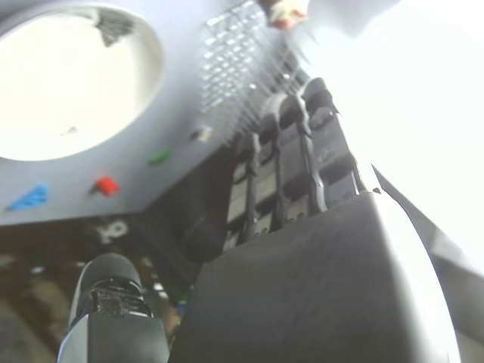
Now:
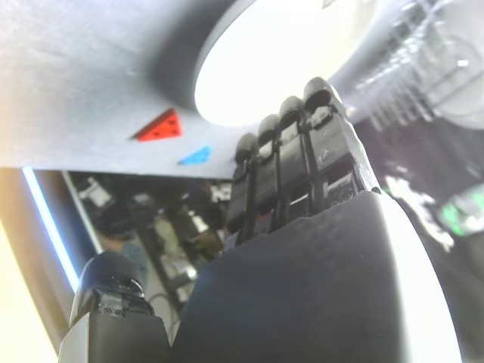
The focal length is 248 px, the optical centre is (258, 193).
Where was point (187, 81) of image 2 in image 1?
out of view
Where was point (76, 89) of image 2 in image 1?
out of view
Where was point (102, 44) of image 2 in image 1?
out of view
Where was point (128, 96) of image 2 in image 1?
out of view
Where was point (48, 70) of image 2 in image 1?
out of view
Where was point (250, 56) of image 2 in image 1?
[48, 91]
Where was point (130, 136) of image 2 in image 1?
out of view
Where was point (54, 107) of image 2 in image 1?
out of view
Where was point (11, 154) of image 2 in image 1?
out of view
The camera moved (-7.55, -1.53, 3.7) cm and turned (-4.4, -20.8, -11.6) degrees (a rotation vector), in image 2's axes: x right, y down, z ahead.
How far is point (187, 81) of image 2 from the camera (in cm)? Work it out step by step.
Same point in image 1: out of view, so can't triangulate
Depth ≈ 22.5 cm
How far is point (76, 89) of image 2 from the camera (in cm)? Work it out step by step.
Same point in image 1: out of view, so can't triangulate
Depth ≈ 17.1 cm
